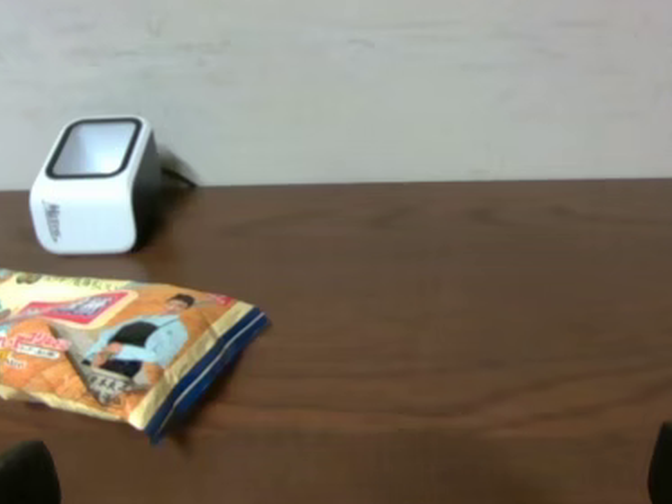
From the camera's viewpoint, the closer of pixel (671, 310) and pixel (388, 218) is pixel (671, 310).
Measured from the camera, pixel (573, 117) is 22 in away.
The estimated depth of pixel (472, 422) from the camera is 12 in.
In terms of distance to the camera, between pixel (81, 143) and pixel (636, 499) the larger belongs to pixel (81, 143).
